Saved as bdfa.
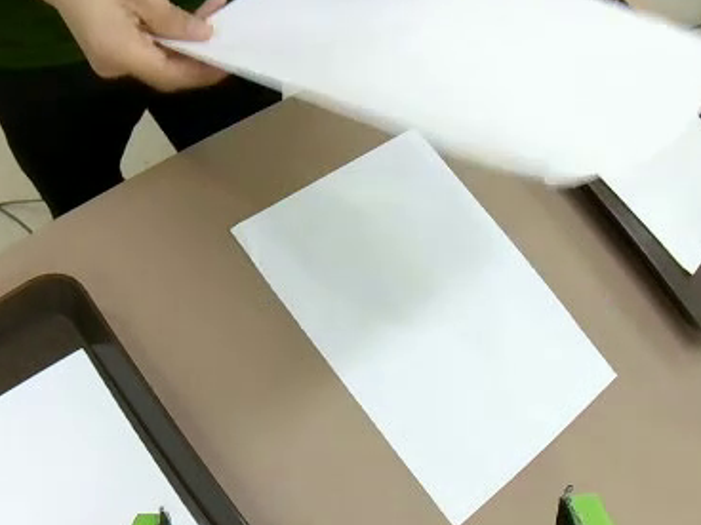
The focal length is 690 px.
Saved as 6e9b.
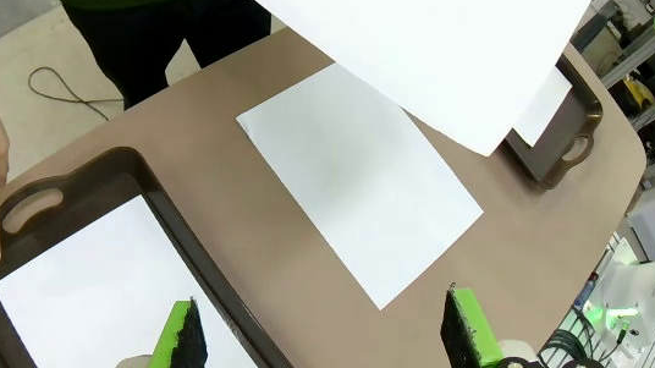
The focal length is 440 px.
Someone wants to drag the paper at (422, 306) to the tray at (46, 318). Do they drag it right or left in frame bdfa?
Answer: Left.
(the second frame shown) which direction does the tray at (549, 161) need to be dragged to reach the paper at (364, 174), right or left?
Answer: Left.
